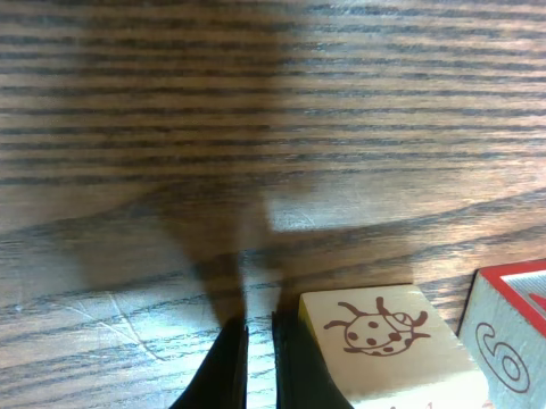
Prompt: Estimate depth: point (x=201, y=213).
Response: 78 millimetres

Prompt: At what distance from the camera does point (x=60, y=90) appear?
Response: 62 millimetres

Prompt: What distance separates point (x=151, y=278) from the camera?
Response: 84 millimetres

